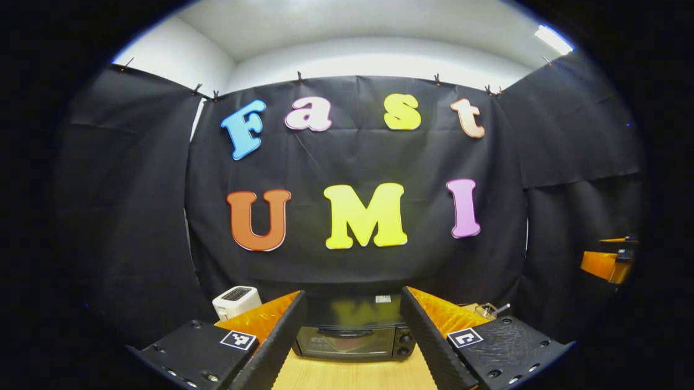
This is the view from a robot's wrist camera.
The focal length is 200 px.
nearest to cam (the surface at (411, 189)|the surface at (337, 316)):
the surface at (337, 316)
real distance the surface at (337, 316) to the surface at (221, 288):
0.67 m
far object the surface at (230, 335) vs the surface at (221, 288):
the surface at (221, 288)
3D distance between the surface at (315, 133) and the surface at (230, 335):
0.90 m
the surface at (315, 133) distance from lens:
0.86 m
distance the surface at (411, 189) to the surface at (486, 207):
0.39 m
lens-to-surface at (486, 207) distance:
0.76 m
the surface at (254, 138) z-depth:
0.85 m
